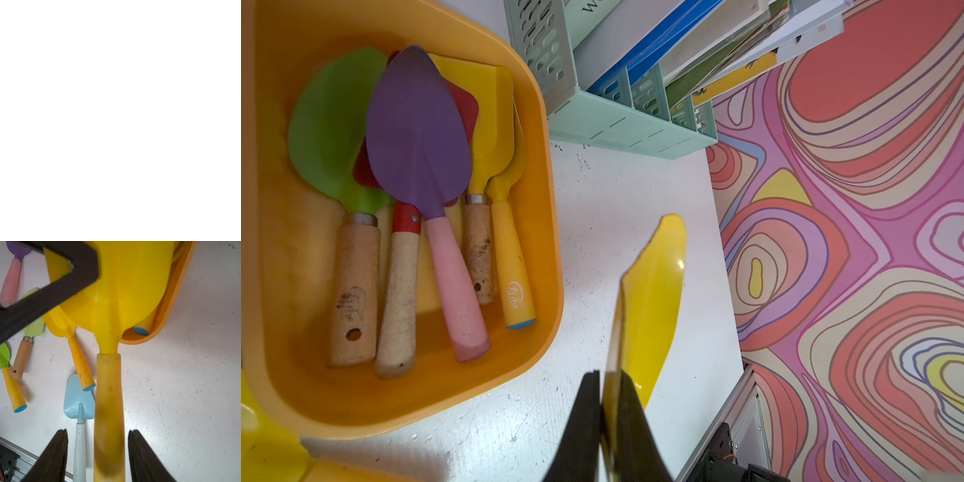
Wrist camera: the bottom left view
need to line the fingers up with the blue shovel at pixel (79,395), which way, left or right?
left

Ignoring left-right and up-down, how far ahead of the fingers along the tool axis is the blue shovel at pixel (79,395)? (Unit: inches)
6 in

